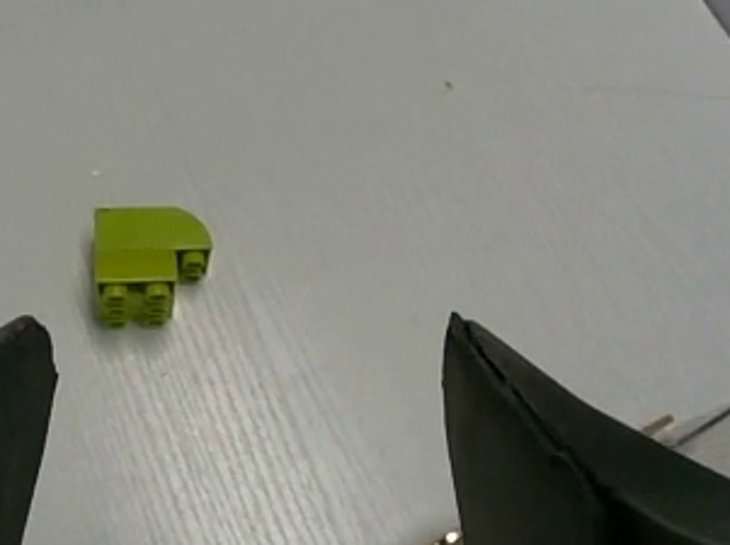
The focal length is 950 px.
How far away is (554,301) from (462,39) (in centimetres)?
14.5

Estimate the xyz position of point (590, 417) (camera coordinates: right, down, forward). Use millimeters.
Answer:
(24, 16, 106)

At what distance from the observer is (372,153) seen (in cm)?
45.4

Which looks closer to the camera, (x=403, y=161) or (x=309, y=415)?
(x=309, y=415)

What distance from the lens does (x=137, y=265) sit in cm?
36.4

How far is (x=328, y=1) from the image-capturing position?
48.2 centimetres

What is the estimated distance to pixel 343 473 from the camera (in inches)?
15.56

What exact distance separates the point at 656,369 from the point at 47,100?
305 millimetres

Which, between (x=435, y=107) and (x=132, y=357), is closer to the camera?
(x=132, y=357)

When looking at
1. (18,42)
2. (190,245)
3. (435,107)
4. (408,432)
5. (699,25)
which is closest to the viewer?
(190,245)

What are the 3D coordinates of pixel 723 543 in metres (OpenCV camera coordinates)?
(0.024, 0.019, 0.068)

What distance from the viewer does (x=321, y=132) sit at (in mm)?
453

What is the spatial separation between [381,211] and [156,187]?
0.10 metres

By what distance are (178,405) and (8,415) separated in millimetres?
270

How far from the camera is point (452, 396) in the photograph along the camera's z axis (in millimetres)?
148

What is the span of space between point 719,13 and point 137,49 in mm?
318

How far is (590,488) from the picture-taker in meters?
0.09

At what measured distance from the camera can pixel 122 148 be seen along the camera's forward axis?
1.401 ft

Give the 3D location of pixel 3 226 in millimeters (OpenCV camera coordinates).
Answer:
(-157, -20, 401)

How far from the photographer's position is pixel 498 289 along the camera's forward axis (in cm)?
44.3

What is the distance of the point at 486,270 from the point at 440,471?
3.80 inches

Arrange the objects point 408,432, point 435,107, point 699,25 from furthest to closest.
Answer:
point 699,25 → point 435,107 → point 408,432

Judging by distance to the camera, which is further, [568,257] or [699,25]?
[699,25]
